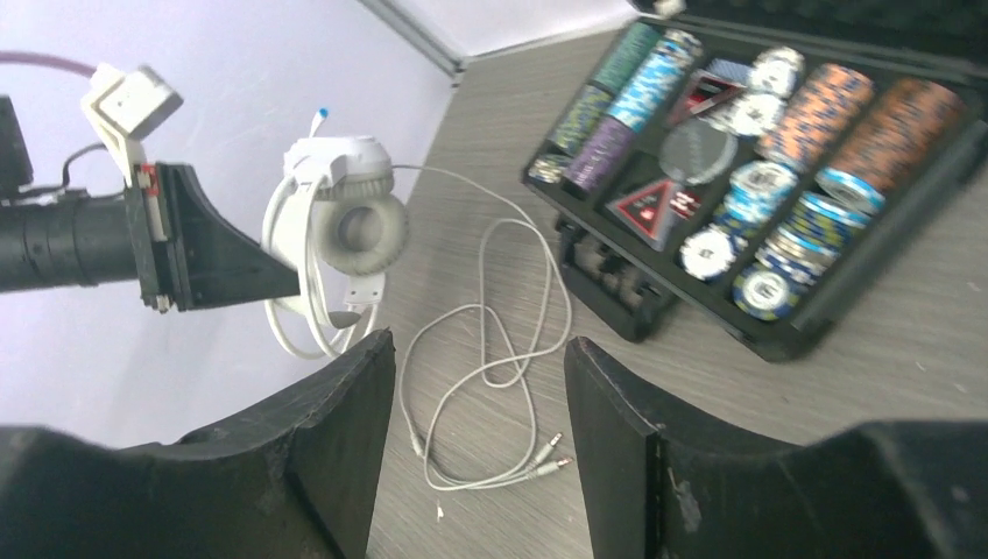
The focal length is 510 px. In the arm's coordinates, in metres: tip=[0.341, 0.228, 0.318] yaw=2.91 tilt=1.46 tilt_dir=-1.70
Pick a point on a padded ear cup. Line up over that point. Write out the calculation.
Padded ear cup: pixel (358, 262)
Where the gripper would land: (774, 481)
Error right in the image ≈ -0.221 m
Error up in the image ≈ 0.174 m
Image right, in the arm's axes = (cos(yaw), sin(yaw)) = (cos(2.91), sin(2.91)) = (-0.973, 0.230)
Image up, in the arm's axes = (-sin(yaw), cos(yaw)) = (-0.230, -0.973)
Move = error right × image right + error up × image up = -0.221 × (-0.973, 0.230) + 0.174 × (-0.230, -0.973) = (0.175, -0.220) m
Goal = tip + move = (0.341, 0.228) + (0.175, -0.220) = (0.516, 0.008) m
Length of the move = √(0.175² + (-0.220)²) = 0.281 m
Already lined up (within 0.02 m)? 0.281 ≥ 0.02, so no
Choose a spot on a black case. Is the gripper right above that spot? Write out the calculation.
Black case: pixel (894, 40)
Where the gripper would land: (774, 481)
Error right in the image ≈ 0.165 m
Error up in the image ≈ 0.250 m
Image right, in the arm's axes = (cos(yaw), sin(yaw)) = (cos(2.91), sin(2.91)) = (-0.973, 0.230)
Image up, in the arm's axes = (-sin(yaw), cos(yaw)) = (-0.230, -0.973)
Move = error right × image right + error up × image up = 0.165 × (-0.973, 0.230) + 0.250 × (-0.230, -0.973) = (-0.218, -0.205) m
Goal = tip + move = (0.341, 0.228) + (-0.218, -0.205) = (0.123, 0.023) m
Length of the move = √((-0.218)² + (-0.205)²) = 0.299 m
Lined up (within 0.02 m)? 0.299 ≥ 0.02, so no
